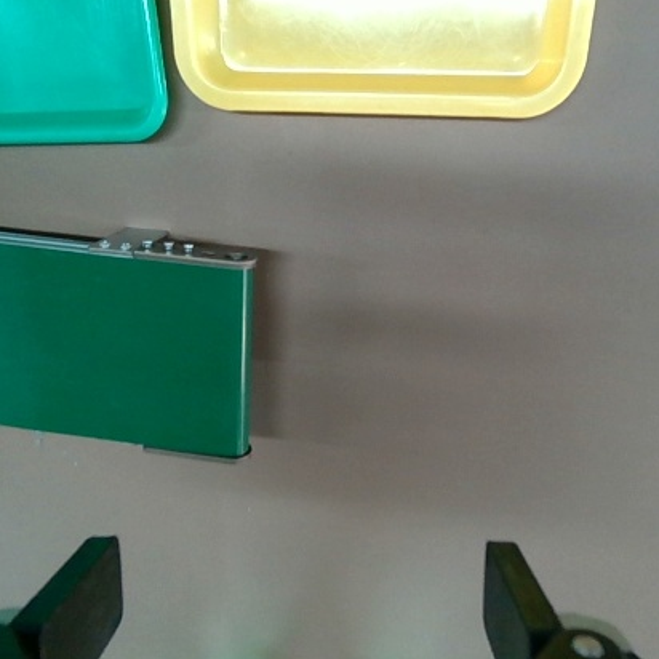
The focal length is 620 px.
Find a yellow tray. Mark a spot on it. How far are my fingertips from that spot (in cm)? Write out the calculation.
Where the fingertips would meet: pixel (308, 556), depth ≈ 16.4 cm
Yellow tray: pixel (443, 31), depth ≈ 40.6 cm
Forward = object depth − fingertip depth = 40.6 − 16.4 = 24.2 cm
Right of the fingertips ≈ 7.3 cm
Down from the fingertips ≈ -25.7 cm
Straight-line distance = √(forward² + right² + down²) = √(24.2² + 7.3² + (-25.7)²) = 36.0 cm
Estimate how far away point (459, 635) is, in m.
0.603
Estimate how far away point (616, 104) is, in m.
0.412
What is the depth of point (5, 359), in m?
0.458
